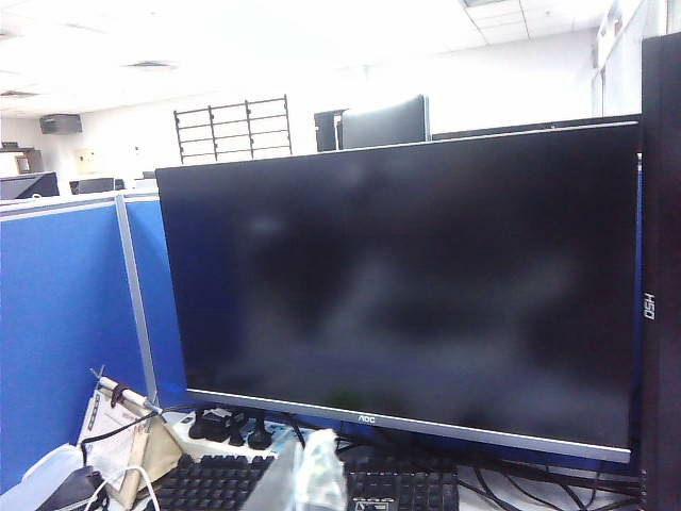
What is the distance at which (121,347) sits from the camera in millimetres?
947

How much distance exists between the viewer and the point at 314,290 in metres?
0.650

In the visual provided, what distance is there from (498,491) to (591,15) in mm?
6277

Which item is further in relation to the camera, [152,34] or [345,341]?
[152,34]

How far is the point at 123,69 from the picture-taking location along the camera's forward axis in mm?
5813

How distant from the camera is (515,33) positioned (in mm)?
5836

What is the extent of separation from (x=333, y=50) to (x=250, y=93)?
116.1 cm

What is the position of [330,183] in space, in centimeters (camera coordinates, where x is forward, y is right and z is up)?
(61.1, -2.1, 8.9)

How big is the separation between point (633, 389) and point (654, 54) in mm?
342

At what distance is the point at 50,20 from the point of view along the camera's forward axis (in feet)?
14.539

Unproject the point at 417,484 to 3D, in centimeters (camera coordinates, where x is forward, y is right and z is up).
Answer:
(65.3, 9.5, -31.0)

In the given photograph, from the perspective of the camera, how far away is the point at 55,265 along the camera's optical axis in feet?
2.692

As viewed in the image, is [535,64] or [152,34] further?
[535,64]

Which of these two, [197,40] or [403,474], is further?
[197,40]

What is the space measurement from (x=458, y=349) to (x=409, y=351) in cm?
6.2

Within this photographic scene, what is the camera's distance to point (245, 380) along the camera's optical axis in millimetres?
727

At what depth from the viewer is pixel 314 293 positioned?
651 mm
